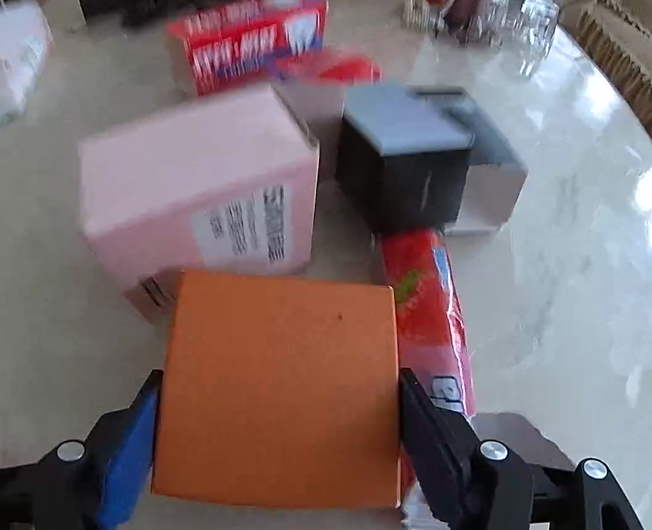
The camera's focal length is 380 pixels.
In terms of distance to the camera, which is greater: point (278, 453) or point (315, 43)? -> Point (315, 43).
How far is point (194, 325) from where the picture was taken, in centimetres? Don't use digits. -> Ten centimetres.
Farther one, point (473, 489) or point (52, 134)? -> Point (52, 134).
